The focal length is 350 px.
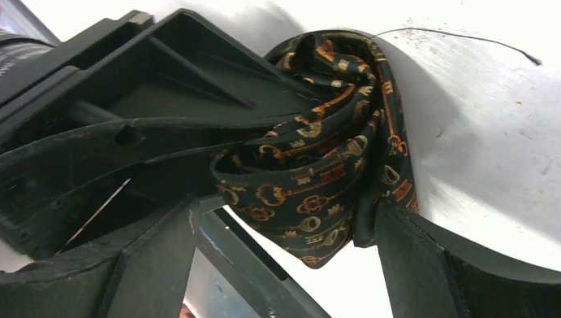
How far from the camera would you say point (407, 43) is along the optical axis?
0.13 meters

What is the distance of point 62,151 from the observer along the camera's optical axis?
0.347ft

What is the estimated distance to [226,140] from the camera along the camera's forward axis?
0.13m

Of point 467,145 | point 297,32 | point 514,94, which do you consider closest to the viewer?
point 514,94

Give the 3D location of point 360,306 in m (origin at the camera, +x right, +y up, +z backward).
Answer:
(0.061, -0.111, -0.264)

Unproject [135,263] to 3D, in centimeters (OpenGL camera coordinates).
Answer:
(-3.6, -2.6, -8.9)

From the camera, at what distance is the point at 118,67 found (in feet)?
0.42

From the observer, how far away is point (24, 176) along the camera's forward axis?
0.10 metres

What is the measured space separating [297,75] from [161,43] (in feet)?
0.18

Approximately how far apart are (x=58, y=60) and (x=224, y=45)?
61mm

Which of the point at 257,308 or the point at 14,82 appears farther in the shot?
the point at 257,308

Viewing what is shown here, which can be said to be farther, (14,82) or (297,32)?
(297,32)

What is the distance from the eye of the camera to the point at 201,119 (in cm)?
12.5

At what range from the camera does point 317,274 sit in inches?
11.25

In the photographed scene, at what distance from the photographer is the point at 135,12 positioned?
0.15m

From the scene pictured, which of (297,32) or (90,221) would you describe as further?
(297,32)

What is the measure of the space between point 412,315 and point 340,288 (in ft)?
0.59

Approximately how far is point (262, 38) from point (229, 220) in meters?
0.22

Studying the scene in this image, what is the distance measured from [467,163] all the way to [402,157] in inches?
1.20

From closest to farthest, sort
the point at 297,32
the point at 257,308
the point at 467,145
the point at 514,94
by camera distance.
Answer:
the point at 514,94 < the point at 467,145 < the point at 297,32 < the point at 257,308

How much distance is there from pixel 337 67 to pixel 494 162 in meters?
0.07

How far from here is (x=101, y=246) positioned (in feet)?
0.30

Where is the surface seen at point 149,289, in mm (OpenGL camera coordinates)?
(-36, -36, -98)
